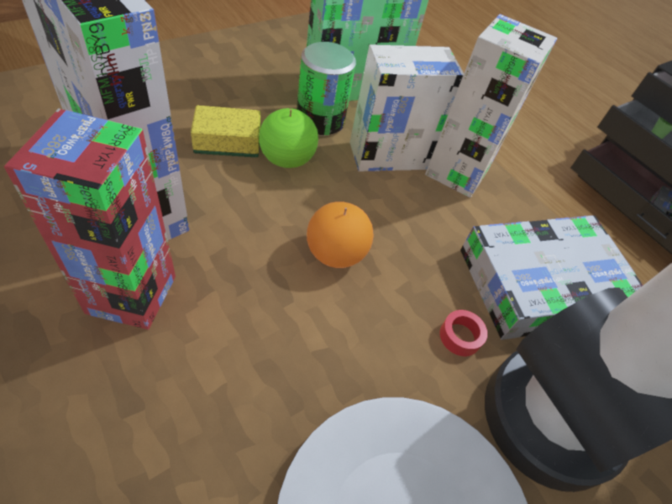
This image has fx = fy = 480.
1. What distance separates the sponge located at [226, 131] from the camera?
63.7 cm
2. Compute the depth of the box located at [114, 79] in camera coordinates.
38.8 cm
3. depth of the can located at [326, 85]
64.4 cm
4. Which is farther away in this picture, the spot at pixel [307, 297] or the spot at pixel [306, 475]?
The spot at pixel [307, 297]
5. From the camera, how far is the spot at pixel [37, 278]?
51.4 cm
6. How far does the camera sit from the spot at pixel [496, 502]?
43.1 cm
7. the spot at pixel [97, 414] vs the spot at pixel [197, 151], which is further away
The spot at pixel [197, 151]
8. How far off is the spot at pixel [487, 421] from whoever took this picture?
48.2 cm
